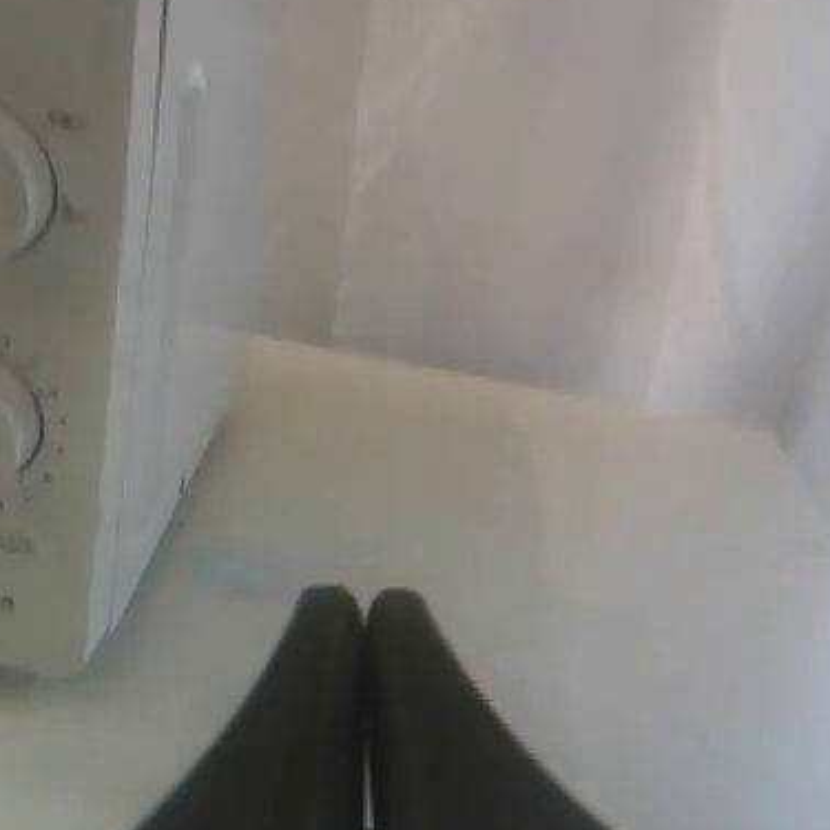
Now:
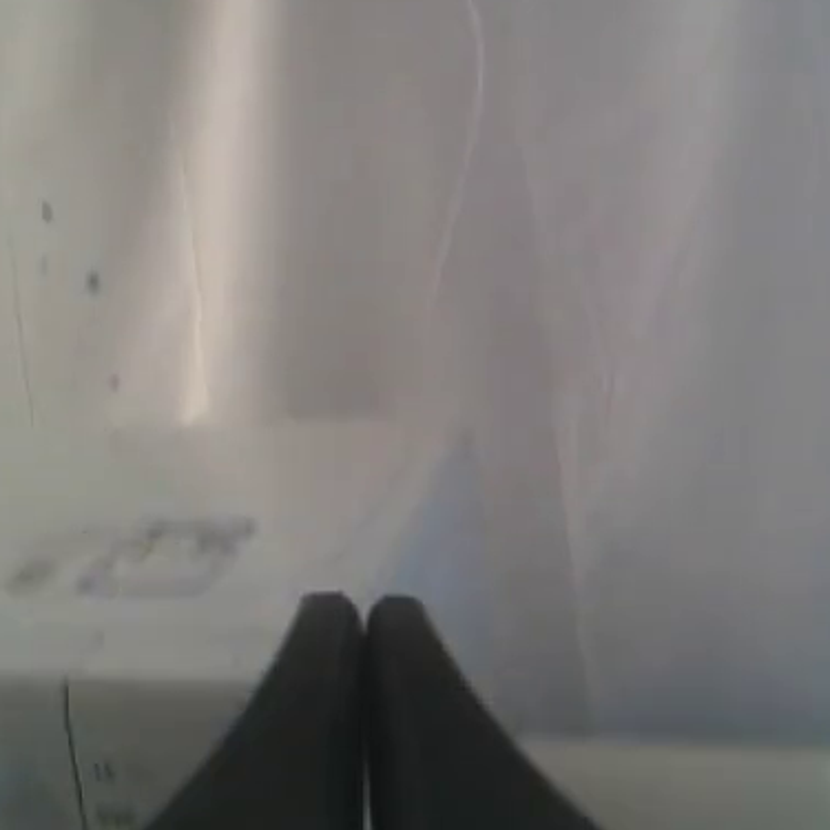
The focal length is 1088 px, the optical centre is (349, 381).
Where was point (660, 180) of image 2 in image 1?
out of view
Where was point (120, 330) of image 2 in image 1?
out of view
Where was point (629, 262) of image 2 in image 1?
out of view
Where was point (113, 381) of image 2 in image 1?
out of view
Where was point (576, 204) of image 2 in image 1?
out of view
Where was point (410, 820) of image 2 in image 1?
on the gripper
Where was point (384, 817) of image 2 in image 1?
on the gripper
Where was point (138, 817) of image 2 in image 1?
out of view
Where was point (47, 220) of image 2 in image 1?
out of view
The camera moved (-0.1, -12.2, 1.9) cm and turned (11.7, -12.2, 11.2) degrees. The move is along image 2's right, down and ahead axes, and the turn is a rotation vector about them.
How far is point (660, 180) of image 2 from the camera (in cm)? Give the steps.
In image 1: out of view, so can't triangulate
Depth by eye ≈ 64.5 cm
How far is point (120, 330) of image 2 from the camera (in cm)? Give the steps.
In image 1: out of view, so can't triangulate
Depth by eye ≈ 75.4 cm
